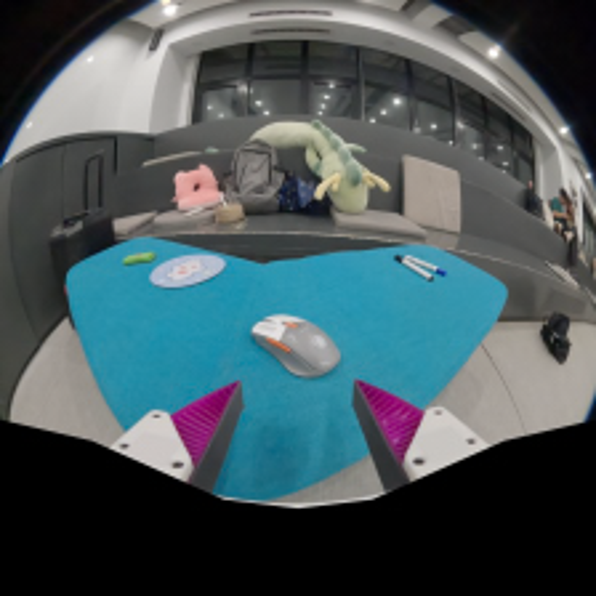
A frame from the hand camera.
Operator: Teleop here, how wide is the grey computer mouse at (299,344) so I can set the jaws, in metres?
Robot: 0.060 m.
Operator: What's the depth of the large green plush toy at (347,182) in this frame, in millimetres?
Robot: 1009 mm.
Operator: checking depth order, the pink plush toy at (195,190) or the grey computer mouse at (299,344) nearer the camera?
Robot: The grey computer mouse.
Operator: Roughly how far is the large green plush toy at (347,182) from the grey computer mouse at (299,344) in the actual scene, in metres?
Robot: 0.985 m.
